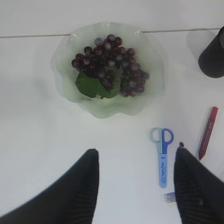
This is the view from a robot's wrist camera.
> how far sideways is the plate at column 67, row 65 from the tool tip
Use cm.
left 13.7 centimeters
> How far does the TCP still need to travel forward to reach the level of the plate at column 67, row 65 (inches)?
14.4 inches
